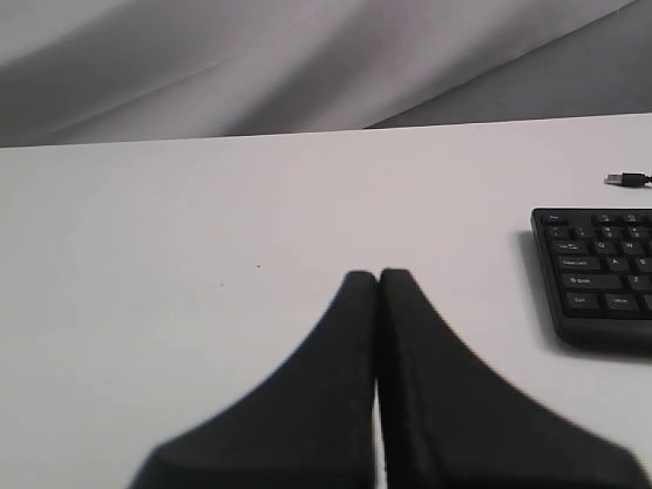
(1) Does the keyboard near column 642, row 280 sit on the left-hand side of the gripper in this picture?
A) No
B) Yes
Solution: A
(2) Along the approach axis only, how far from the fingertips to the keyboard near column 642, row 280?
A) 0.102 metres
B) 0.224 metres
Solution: B
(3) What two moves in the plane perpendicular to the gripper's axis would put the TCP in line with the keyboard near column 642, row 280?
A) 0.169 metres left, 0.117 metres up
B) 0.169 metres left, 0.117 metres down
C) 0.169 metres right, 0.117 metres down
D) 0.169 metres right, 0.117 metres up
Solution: C
